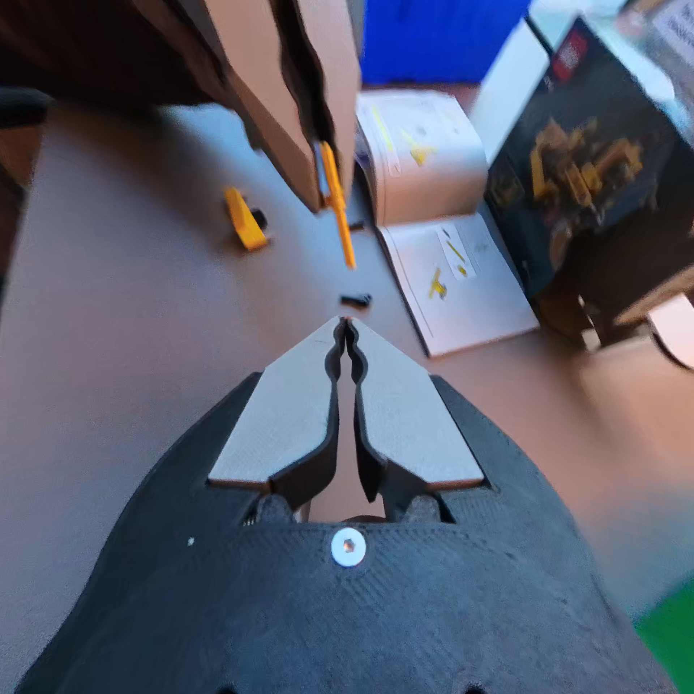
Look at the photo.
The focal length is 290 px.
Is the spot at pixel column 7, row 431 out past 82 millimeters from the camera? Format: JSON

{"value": true}

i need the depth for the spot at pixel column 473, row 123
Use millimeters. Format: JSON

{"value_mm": 328}

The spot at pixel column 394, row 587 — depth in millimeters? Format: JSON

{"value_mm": 45}

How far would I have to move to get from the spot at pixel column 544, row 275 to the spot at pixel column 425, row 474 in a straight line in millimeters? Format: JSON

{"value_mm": 222}

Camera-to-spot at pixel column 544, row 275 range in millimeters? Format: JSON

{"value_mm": 222}

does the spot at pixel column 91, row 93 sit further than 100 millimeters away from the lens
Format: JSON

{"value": true}

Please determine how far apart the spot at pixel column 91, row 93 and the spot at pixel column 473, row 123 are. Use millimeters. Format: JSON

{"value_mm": 366}

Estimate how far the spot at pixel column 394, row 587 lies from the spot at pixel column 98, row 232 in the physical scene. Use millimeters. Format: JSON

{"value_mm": 279}

